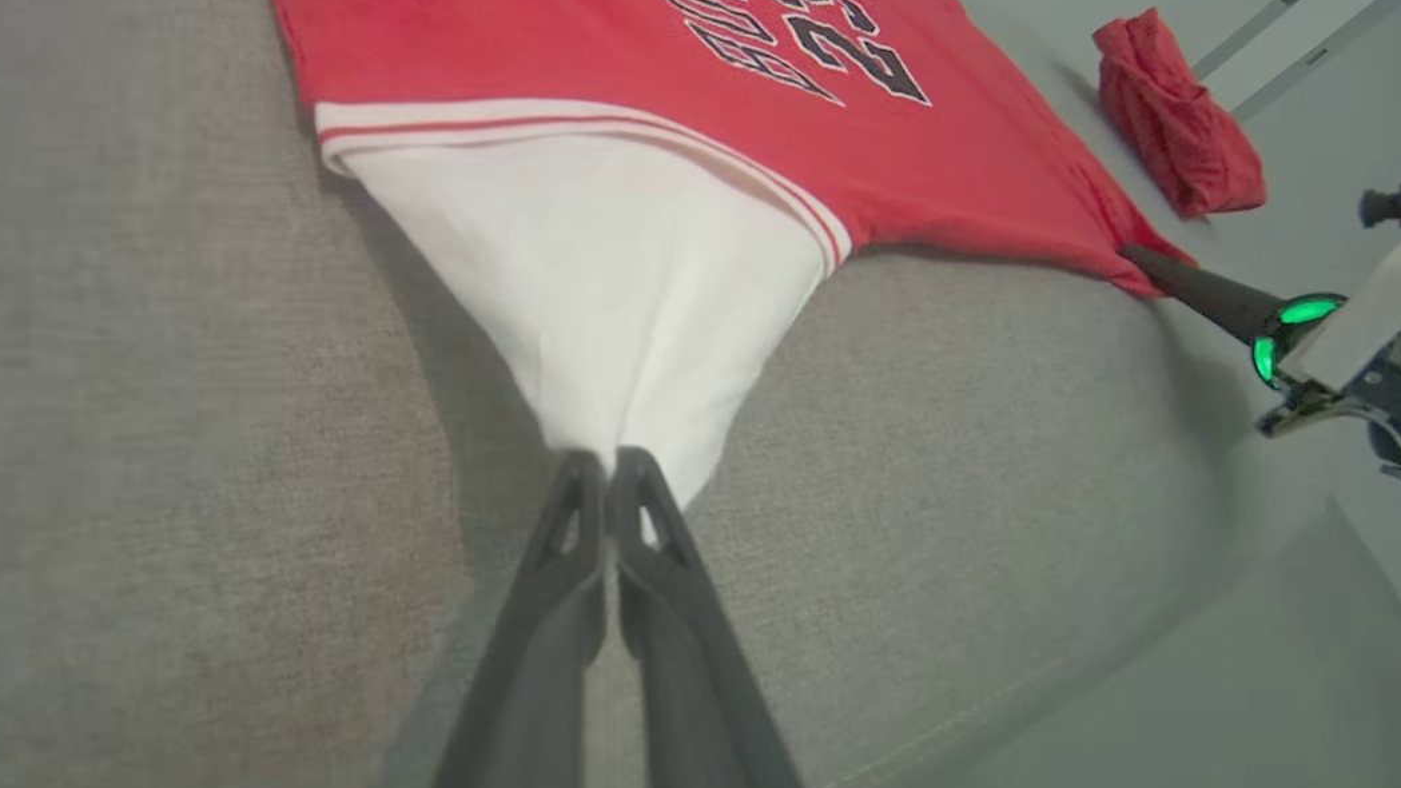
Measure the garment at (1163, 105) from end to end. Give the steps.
True size ≈ 16.0 cm
Edges: (1106, 24), (1236, 210)
Size in pixels = √((1236 - 1106)² + (210 - 24)²) = 227 px
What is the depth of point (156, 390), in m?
0.120
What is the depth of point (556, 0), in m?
0.211
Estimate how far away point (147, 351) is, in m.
0.122
